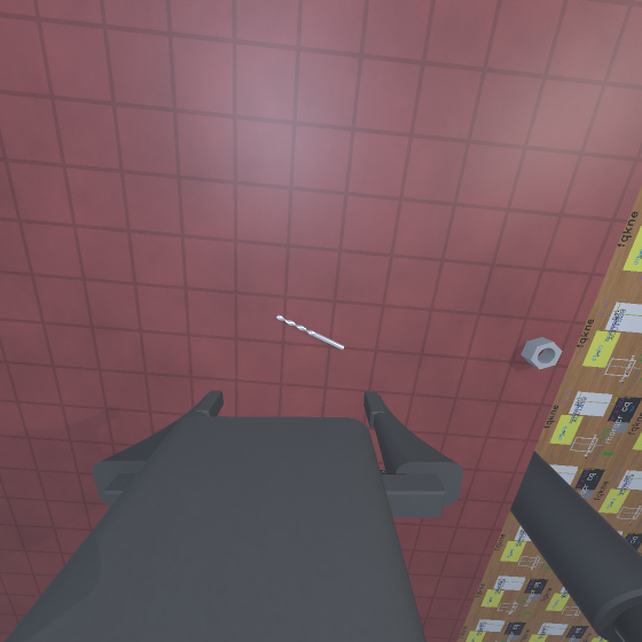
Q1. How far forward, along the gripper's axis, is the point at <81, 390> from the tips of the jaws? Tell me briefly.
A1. Something like 87 mm.

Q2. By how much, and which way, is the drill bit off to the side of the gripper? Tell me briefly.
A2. Around 6 mm to the right.

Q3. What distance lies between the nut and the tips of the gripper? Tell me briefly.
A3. My estimate: 197 mm.

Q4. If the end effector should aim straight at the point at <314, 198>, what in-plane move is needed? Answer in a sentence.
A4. Slide 8 mm to the right and 91 mm up.

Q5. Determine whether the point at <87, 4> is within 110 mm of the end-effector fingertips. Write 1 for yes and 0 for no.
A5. 0

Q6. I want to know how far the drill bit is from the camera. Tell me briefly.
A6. Roughly 191 mm.

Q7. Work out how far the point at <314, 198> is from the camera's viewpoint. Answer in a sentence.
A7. I'd say 167 mm.

